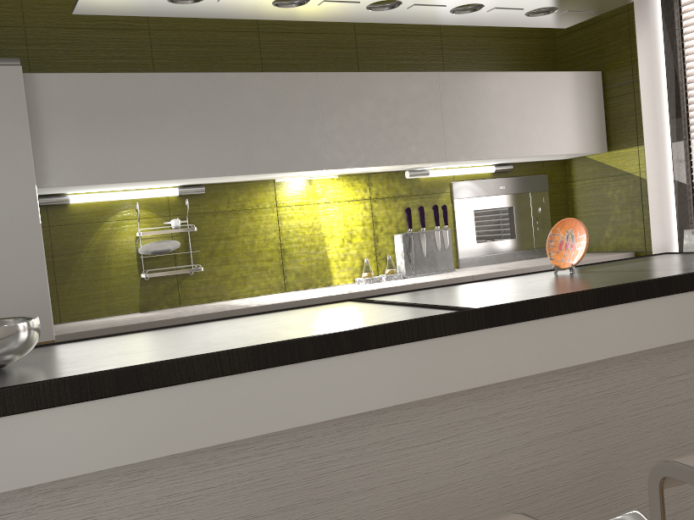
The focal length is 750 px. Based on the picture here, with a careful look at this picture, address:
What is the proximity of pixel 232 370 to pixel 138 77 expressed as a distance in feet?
5.84

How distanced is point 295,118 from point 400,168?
0.72 meters

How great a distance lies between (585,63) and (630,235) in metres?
0.98

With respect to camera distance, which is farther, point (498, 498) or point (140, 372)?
point (498, 498)

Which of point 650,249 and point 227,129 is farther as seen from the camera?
point 650,249

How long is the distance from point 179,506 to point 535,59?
136 inches

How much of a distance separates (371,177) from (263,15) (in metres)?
1.77

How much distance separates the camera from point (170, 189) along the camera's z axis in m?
3.33

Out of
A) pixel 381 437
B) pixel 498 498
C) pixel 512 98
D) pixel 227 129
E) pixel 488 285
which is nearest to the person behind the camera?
pixel 381 437

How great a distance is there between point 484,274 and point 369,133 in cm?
86

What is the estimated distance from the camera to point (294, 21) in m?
3.65

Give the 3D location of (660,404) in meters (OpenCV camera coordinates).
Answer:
(1.02, 0.47, 2.48)

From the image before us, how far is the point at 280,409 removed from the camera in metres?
1.64

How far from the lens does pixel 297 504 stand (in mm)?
1879

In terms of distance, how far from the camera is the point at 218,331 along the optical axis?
1.96m

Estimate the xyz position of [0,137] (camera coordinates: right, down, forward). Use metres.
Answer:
(-1.22, -0.43, 2.61)

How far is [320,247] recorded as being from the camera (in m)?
3.70

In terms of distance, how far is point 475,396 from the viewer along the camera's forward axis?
84.2 inches

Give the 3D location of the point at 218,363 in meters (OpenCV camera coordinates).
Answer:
(-0.27, 0.22, 1.57)

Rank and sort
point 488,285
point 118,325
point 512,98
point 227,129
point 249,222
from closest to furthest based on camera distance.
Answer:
point 488,285 → point 118,325 → point 227,129 → point 249,222 → point 512,98

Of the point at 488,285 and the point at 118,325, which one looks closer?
the point at 488,285

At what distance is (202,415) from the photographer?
1.56 metres

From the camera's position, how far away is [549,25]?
8.64 feet
